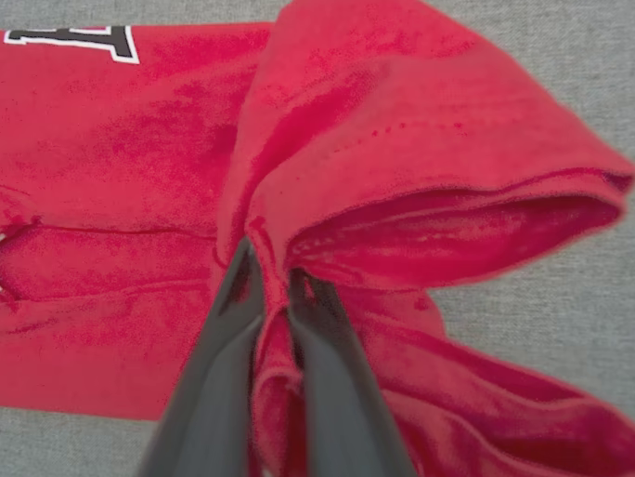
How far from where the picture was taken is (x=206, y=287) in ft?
0.566

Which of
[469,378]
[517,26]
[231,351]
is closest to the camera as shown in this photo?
[231,351]

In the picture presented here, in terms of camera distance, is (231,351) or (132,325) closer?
(231,351)

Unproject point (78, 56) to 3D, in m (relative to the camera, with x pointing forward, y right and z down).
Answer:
(0.179, -0.103, -0.078)

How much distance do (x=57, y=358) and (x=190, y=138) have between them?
10.5cm

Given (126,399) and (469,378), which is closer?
(469,378)

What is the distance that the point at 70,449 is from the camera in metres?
0.183

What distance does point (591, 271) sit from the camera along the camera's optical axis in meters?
0.156

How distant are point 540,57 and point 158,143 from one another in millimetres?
143

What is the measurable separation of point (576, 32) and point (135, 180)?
0.170 meters

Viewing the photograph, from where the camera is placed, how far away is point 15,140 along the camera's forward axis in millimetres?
178

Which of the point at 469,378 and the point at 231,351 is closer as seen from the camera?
the point at 231,351

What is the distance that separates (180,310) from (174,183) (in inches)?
1.92

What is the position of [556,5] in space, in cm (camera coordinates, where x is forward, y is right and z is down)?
(16.6, 8.5, -8.3)

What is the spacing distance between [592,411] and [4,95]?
0.248 meters

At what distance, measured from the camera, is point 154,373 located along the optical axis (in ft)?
0.563

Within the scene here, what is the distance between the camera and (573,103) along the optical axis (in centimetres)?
16.1

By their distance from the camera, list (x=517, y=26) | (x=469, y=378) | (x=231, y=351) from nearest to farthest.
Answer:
(x=231, y=351)
(x=469, y=378)
(x=517, y=26)

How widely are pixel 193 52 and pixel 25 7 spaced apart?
0.103 metres

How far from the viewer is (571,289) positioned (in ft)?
0.515

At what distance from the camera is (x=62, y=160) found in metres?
0.176

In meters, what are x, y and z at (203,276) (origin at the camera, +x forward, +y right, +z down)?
(0.174, -0.044, 0.015)

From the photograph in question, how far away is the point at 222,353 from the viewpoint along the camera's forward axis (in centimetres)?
7.1
